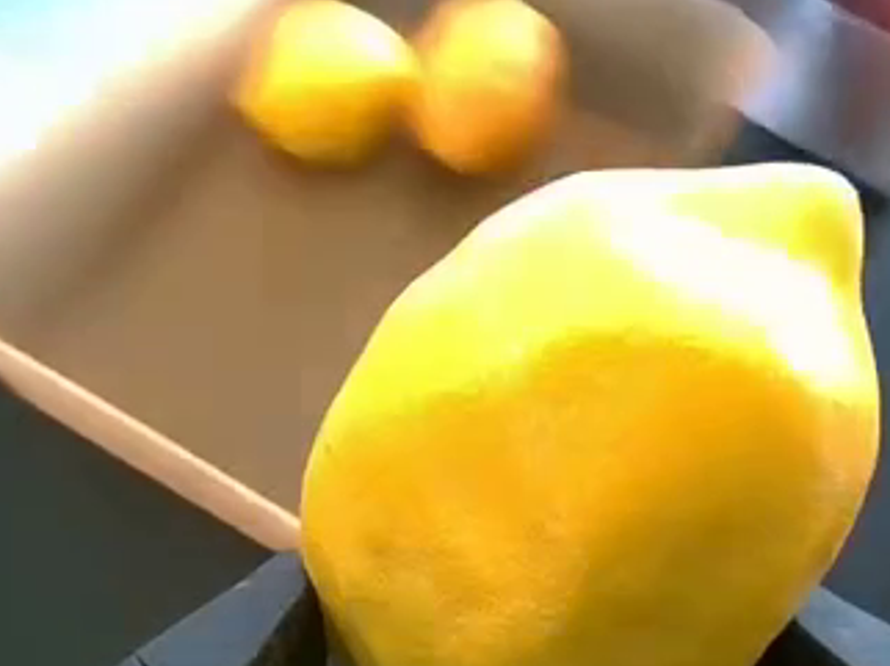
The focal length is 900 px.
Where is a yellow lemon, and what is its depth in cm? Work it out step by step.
Pixel: (485, 106)
Opposite edges: (421, 77), (561, 89)
Span in the image = sqrt((561 - 421)^2 + (89 - 77)^2) = 141 px
True span ≈ 5.5 cm
Distance from the camera = focal length * true span / span in the image = 900 * 5.5 / 141 = 35.1 cm
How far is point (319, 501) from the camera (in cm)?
9.0
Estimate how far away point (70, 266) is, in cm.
33.1
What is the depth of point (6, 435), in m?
0.313
